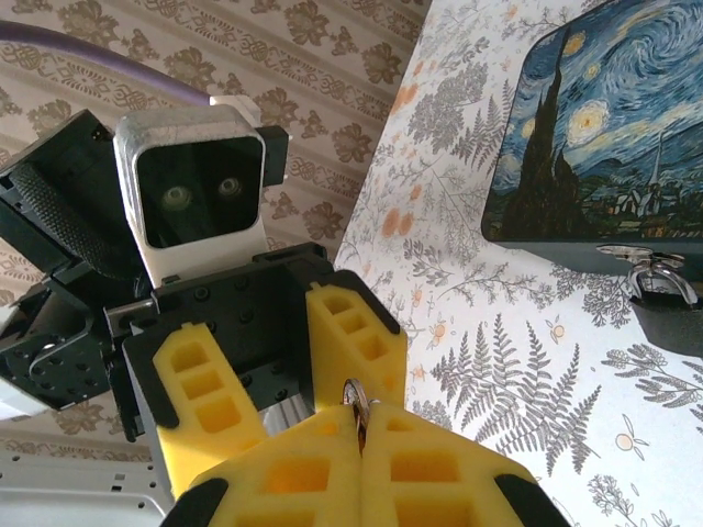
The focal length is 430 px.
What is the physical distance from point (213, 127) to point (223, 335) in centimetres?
8.0

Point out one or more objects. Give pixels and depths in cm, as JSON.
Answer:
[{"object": "starry box", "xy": [599, 121], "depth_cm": 19.7}, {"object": "padlock", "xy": [664, 302], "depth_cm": 19.3}]

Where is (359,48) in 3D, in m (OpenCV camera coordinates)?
(0.008, -0.354, 0.704)

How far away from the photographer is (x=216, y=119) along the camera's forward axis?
14.0 centimetres

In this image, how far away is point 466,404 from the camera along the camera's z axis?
327mm

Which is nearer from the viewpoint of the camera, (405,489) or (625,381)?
(405,489)

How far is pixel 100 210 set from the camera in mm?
197

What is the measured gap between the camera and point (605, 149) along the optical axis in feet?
0.622

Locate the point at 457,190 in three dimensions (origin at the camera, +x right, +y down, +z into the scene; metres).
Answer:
(0.102, -0.072, 0.425)

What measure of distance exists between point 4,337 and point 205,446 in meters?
0.207

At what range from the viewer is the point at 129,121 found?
0.435 ft

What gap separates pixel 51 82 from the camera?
580 millimetres

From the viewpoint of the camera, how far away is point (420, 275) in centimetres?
44.3

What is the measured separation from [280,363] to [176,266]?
0.062m

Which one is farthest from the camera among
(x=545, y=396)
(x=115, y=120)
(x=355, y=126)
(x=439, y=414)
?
(x=355, y=126)

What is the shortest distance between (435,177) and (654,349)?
297 millimetres

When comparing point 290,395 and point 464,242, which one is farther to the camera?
point 464,242

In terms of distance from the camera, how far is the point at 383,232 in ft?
1.811
